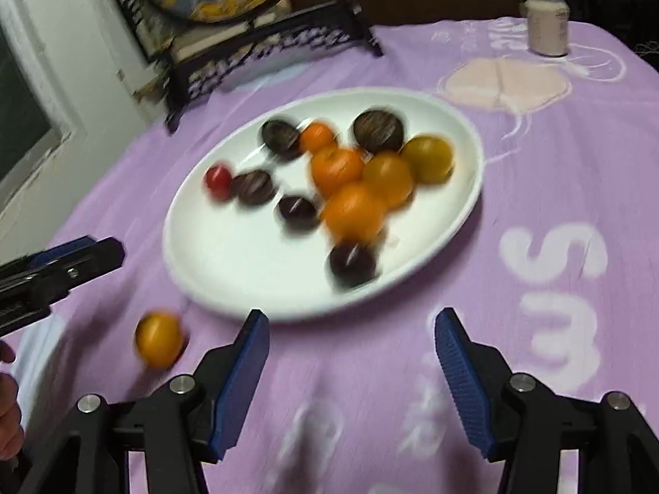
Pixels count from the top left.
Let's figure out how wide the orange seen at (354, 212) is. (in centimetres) Width-wise, the orange seen at (354, 212) comes in at 3.6 centimetres.
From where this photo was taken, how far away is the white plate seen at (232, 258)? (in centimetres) The camera is separated from the white plate seen at (232, 258) by 25.1 centimetres.
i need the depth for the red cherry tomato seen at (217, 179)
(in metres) The estimated depth of the red cherry tomato seen at (217, 179) from the camera is 0.286 metres.
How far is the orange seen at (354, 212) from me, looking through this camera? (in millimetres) From where the picture was taken, the orange seen at (354, 212) is about 207 millimetres away.
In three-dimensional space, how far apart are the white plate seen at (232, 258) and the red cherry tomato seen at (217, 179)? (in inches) The 3D distance between the white plate seen at (232, 258) and the red cherry tomato seen at (217, 179) comes to 3.2 inches.
